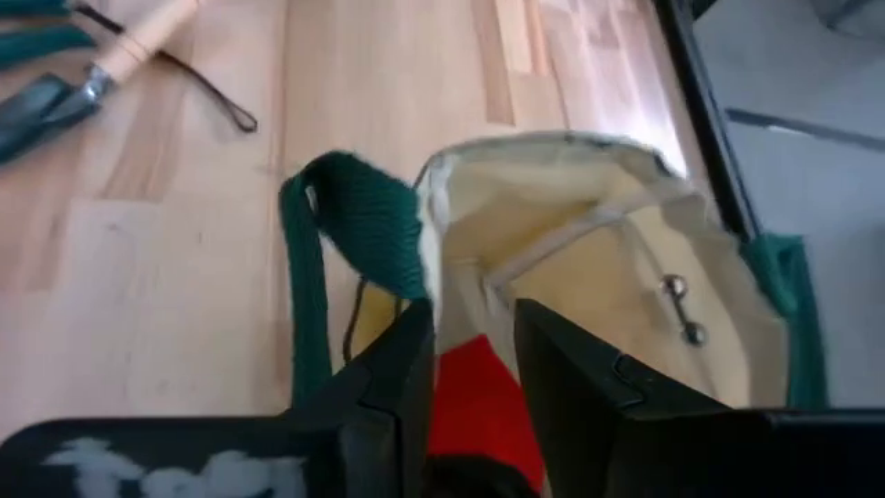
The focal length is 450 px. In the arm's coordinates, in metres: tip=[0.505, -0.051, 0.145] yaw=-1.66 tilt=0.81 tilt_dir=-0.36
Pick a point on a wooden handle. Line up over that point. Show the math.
Wooden handle: pixel (140, 42)
Spot straight below the gripper: (384, 388)
Gap right in the picture ≈ -0.155 m
Gap up in the picture ≈ 0.181 m
Picture right, in the arm's axes = (cos(yaw), sin(yaw)) = (cos(-1.66), sin(-1.66)) = (-0.089, -0.996)
Picture up, in the arm's axes = (-sin(yaw), cos(yaw)) = (0.996, -0.089)
Move = gap right × picture right + gap up × picture up = -0.155 × (-0.089, -0.996) + 0.181 × (0.996, -0.089) = (0.194, 0.138) m
Goal = tip + move = (0.505, -0.051) + (0.194, 0.138) = (0.699, 0.087) m
Distance to move = √(0.194² + 0.138²) = 0.238 m
Lined up before moving (within 0.02 m)? 0.238 ≥ 0.02, so no
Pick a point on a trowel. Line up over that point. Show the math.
Trowel: pixel (53, 103)
Spot straight below the gripper: (384, 388)
Gap right in the picture ≈ -0.182 m
Gap up in the picture ≈ 0.131 m
Picture right, in the arm's axes = (cos(yaw), sin(yaw)) = (cos(-1.66), sin(-1.66)) = (-0.089, -0.996)
Picture up, in the arm's axes = (-sin(yaw), cos(yaw)) = (0.996, -0.089)
Move = gap right × picture right + gap up × picture up = -0.182 × (-0.089, -0.996) + 0.131 × (0.996, -0.089) = (0.147, 0.170) m
Goal = tip + move = (0.505, -0.051) + (0.147, 0.170) = (0.652, 0.119) m
Distance to move = √(0.147² + 0.170²) = 0.225 m
Lined up before moving (within 0.02 m)? 0.225 ≥ 0.02, so no
